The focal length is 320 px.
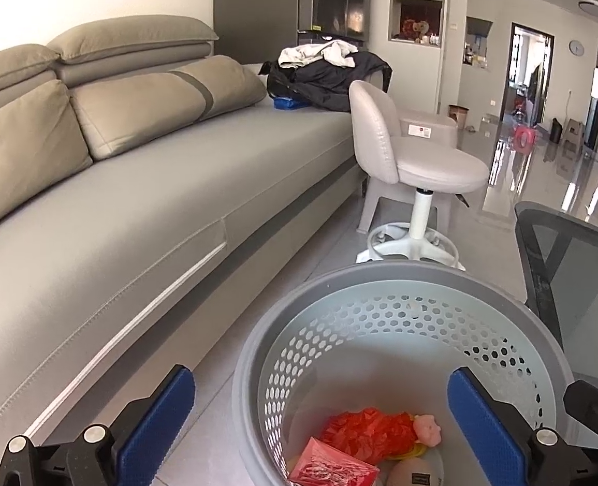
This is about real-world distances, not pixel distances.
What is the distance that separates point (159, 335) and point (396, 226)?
31.49 inches

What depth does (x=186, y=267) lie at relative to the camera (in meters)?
0.424

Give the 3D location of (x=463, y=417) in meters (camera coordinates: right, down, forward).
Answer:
(0.053, 0.056, 0.081)

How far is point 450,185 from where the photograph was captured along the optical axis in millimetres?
663

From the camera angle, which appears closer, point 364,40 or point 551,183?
point 364,40

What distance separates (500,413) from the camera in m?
0.066

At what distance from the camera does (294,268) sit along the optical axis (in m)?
1.019

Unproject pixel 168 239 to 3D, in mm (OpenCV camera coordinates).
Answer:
(-171, -7, 392)

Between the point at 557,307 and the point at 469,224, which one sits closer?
the point at 557,307

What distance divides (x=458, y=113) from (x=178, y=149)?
3587 millimetres

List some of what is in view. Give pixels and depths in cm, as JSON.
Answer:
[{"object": "bin", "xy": [270, 348], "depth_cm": 23.9}, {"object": "trash", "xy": [368, 451], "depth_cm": 28.5}, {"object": "sofa", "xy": [125, 223], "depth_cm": 36.1}]

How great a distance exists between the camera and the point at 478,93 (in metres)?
3.259

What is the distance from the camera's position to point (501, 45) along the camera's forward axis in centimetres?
359.0

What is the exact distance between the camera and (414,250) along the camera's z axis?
0.894 metres

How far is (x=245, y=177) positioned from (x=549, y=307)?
0.486 meters

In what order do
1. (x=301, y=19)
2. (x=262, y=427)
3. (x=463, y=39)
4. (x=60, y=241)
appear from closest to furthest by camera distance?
(x=262, y=427)
(x=60, y=241)
(x=301, y=19)
(x=463, y=39)

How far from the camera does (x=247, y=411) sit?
17.5 centimetres

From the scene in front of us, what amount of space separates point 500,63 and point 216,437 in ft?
18.732
